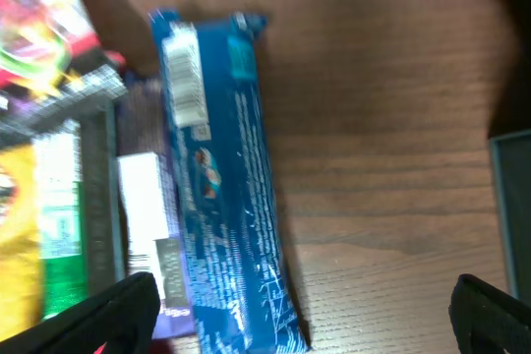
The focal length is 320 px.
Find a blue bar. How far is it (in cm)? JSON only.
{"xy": [226, 188], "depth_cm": 13.4}
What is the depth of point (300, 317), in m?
0.178
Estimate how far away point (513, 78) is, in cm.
18.1
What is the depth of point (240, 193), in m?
0.135
